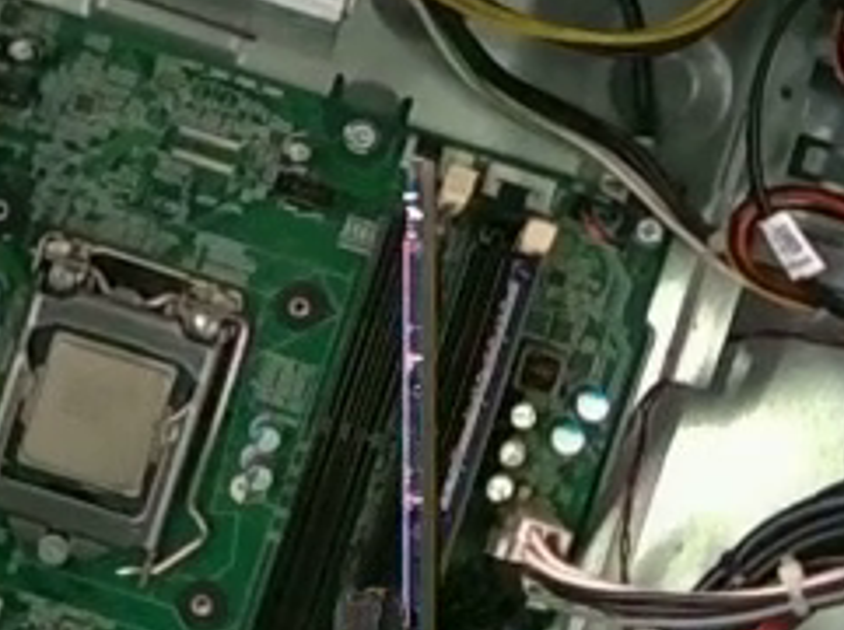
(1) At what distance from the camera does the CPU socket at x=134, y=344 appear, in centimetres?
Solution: 32.6 centimetres
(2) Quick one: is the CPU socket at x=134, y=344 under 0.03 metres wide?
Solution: No
